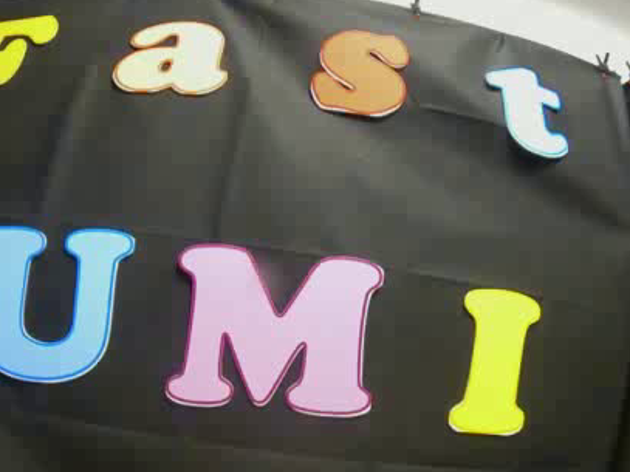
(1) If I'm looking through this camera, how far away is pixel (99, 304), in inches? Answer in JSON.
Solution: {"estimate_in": 32.8}
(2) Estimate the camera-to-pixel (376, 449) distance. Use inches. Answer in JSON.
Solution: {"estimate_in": 32.0}
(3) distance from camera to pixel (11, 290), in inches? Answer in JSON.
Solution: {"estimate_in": 32.4}
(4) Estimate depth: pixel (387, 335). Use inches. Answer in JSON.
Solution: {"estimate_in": 34.6}
